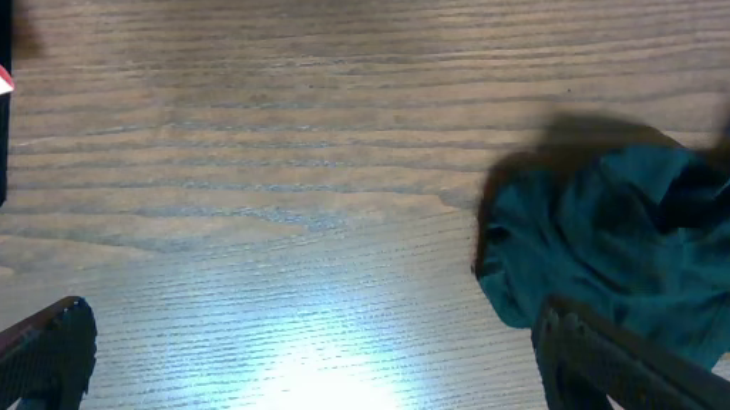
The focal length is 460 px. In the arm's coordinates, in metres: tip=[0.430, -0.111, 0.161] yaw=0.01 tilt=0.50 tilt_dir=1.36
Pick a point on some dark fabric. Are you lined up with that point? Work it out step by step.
Dark fabric: at (632, 239)
Where the gripper would land: (267, 223)
Error right in the image ~ 0.206 m
Error up in the image ~ -0.007 m
Image right, in the arm's axes = (cos(yaw), sin(yaw)) = (cos(0.01), sin(0.01)) = (1.000, 0.010)
Image up, in the arm's axes = (-sin(yaw), cos(yaw)) = (-0.010, 1.000)
Move = error right * image right + error up * image up = 0.206 * (1.000, 0.010) + (-0.007) * (-0.010, 1.000) = (0.206, -0.005) m
Goal = tip + move = (0.430, -0.111) + (0.206, -0.005) = (0.636, -0.116) m
Distance to move = sqrt(0.206**2 + (-0.005)**2) = 0.206 m
Lined up (within 0.02 m)? 0.206 >= 0.02, so no
